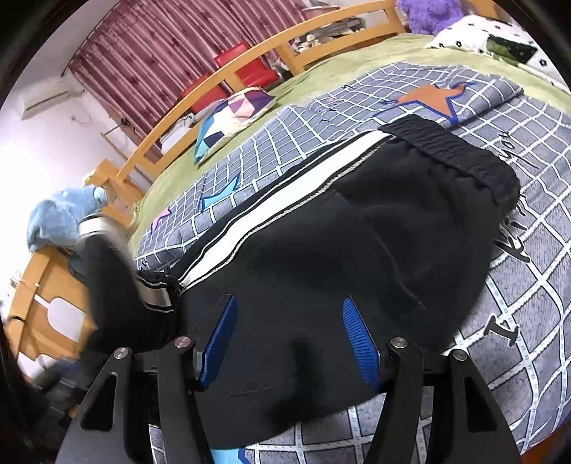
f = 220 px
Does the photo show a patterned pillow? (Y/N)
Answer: Y.
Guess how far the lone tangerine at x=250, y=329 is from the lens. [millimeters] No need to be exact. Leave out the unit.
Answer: No lone tangerine visible.
